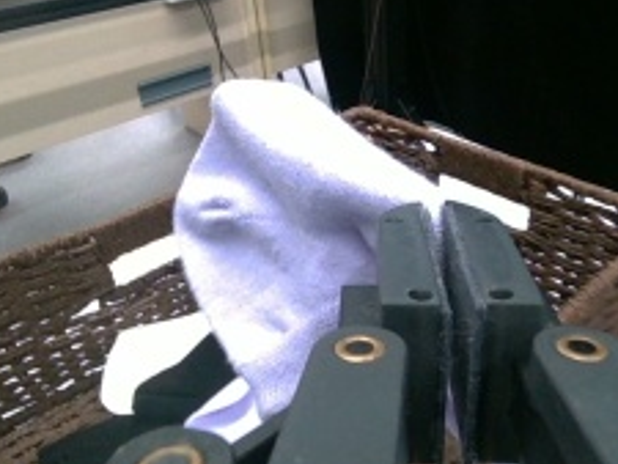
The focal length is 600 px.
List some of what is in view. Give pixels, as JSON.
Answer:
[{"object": "lavender cloth", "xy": [276, 199]}]

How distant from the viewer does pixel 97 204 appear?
1.973 meters

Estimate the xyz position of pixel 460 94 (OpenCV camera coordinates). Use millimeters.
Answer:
(431, -392, 1657)

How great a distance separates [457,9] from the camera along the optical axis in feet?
5.120

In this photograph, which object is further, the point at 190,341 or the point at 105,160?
the point at 105,160

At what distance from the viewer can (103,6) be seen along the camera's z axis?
1.212 m

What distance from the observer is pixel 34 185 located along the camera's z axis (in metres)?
2.123

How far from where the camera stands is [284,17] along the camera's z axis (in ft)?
5.919

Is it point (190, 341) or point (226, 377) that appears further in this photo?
point (190, 341)

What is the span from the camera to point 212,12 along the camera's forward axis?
166.5cm

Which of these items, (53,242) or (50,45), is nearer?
(53,242)

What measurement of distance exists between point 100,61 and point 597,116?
1219 mm

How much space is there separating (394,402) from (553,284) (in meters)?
0.369

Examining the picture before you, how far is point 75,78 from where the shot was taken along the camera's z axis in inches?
60.28

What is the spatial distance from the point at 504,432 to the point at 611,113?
54.75 inches

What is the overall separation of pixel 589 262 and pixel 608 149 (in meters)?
1.093

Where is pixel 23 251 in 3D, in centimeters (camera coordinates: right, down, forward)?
(-16.6, 1.1, 36.8)

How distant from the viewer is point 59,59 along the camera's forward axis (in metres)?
1.493
